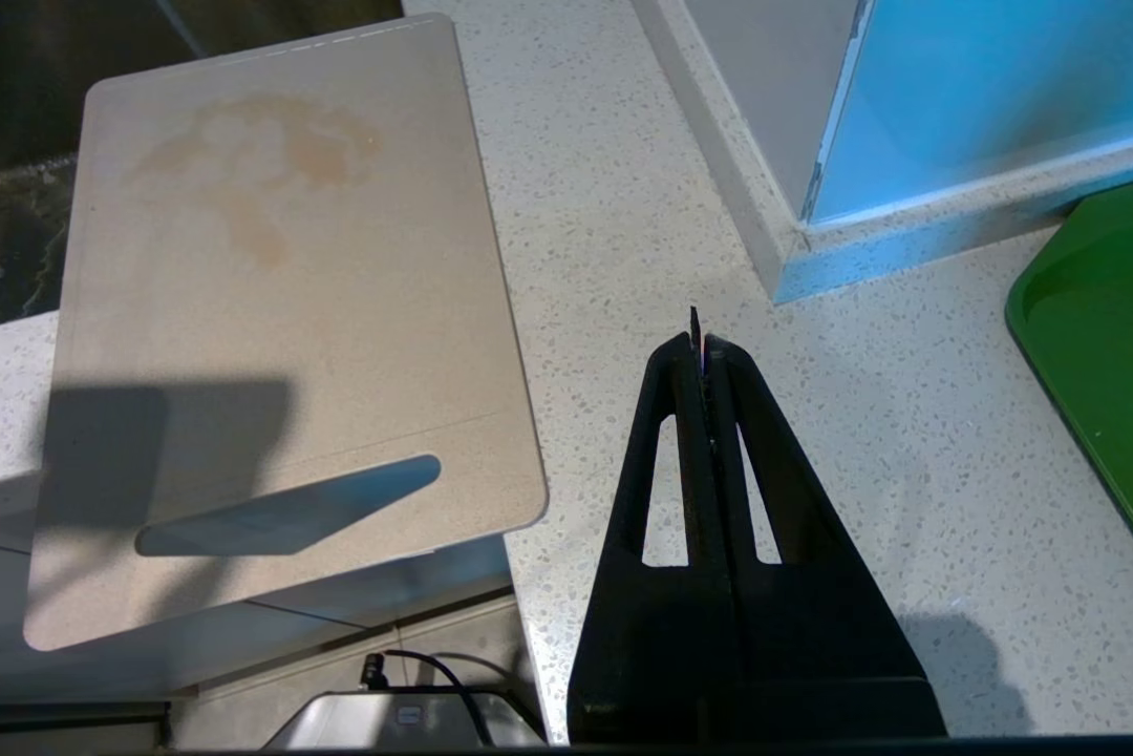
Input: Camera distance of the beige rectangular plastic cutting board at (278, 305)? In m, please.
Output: 0.388
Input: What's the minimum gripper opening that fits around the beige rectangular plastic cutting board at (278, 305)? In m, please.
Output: 0.258
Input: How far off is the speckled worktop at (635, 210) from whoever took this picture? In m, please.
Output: 0.408
